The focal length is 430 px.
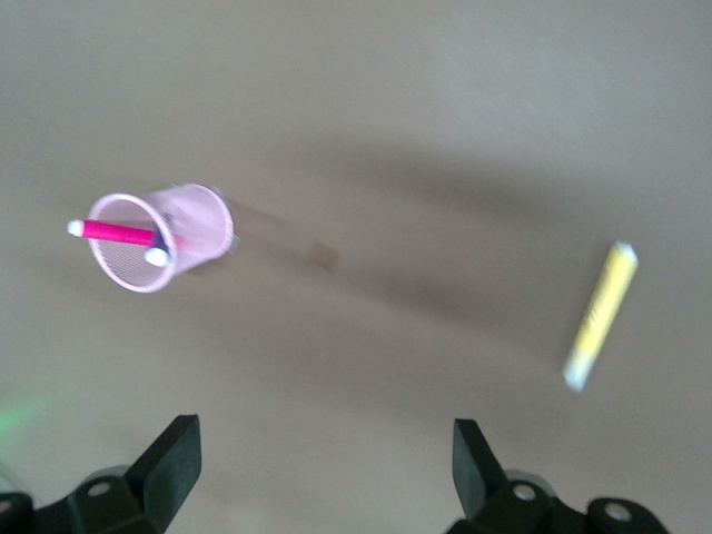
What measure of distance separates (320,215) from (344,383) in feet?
0.616

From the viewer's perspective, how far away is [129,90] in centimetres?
44.1

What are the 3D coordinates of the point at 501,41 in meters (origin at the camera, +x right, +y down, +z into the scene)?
(0.111, -0.177, 0.334)

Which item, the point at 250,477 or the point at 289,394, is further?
the point at 250,477

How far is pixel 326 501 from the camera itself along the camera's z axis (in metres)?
0.539

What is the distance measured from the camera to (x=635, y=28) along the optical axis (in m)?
0.308

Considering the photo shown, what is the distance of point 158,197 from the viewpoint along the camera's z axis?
1.277ft

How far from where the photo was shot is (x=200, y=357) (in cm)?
52.5

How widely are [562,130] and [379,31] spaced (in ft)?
0.557

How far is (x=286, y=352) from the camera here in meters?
0.485

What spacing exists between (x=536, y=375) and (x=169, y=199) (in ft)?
1.254

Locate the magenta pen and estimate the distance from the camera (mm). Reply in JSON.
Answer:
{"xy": [112, 233], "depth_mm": 382}

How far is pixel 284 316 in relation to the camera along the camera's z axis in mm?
471

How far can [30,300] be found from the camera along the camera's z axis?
23.01 inches

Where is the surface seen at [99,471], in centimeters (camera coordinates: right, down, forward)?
(-40.0, 31.2, 65.7)

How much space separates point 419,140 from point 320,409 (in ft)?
1.036

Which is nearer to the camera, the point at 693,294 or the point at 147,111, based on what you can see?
the point at 693,294

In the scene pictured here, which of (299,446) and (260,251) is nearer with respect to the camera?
(260,251)
